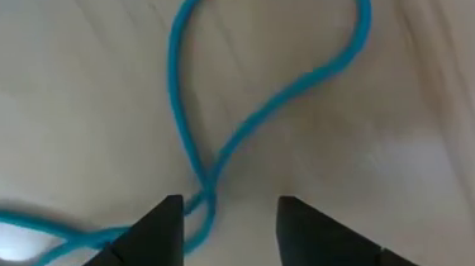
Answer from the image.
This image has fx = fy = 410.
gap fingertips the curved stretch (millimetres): 49
